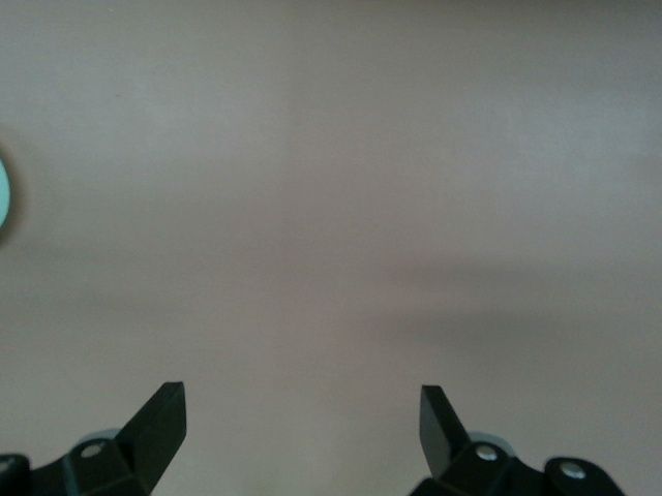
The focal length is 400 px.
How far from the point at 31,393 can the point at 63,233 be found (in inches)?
9.77

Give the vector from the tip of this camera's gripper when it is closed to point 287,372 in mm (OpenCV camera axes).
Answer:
(-57, 120, 420)

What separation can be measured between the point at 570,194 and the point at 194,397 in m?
0.61

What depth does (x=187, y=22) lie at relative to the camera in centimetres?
50.1

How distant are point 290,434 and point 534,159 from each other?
1.733ft

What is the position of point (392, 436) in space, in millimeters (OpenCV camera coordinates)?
(89, 284, 605)

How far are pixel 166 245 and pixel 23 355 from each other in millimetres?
271

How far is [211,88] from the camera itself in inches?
20.26

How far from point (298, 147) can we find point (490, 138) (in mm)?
257

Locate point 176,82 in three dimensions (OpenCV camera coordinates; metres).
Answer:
(-0.203, -0.216, 0.513)

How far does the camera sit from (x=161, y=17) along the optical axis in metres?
0.50

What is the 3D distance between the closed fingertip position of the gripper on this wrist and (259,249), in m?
0.40

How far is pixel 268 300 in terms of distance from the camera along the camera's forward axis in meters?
0.56

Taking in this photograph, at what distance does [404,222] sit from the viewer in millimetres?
548

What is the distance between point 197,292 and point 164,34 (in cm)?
34.0

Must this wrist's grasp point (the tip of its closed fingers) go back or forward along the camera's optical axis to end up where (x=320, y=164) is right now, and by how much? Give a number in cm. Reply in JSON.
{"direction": "forward", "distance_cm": 36.8}

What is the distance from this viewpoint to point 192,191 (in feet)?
1.76

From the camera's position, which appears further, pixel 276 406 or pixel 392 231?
pixel 276 406

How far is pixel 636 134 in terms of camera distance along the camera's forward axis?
1.759ft

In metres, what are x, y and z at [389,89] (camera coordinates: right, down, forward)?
(0.072, -0.209, 0.519)

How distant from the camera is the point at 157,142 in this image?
0.53 m

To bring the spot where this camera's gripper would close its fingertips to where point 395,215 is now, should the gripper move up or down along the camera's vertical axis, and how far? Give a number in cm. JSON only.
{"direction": "up", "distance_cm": 10.6}

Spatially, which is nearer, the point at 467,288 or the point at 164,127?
the point at 164,127

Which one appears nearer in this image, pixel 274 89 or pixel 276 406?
pixel 274 89

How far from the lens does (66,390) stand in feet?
1.91
